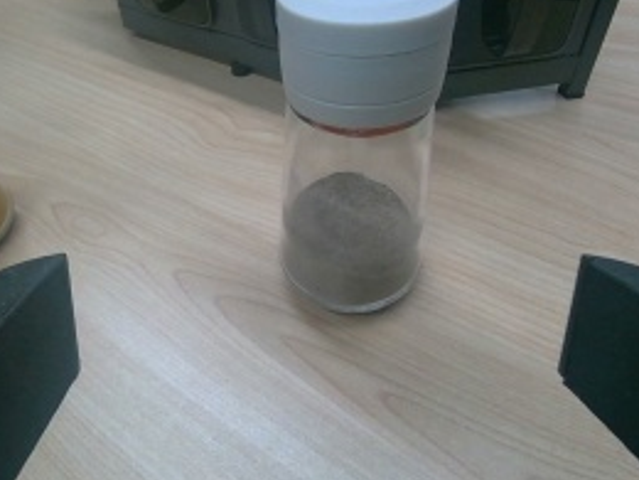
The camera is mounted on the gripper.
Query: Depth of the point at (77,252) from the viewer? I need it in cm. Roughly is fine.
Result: It's about 27 cm away.
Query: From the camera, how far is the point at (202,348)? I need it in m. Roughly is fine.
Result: About 0.23 m.
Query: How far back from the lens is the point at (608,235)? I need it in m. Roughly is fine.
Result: I'd say 0.28 m.
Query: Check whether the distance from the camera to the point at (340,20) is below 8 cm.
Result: Nope
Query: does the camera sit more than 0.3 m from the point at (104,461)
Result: Nope
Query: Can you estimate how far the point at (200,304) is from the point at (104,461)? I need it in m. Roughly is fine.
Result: My estimate is 0.08 m.
